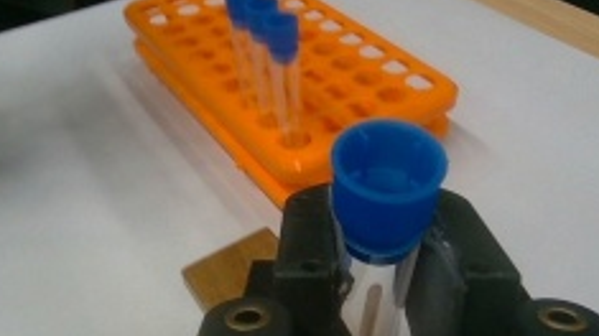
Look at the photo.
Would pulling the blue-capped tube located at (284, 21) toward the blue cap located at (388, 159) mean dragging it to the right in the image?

Yes.

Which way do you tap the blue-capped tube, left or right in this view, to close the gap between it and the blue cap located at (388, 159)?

Right.

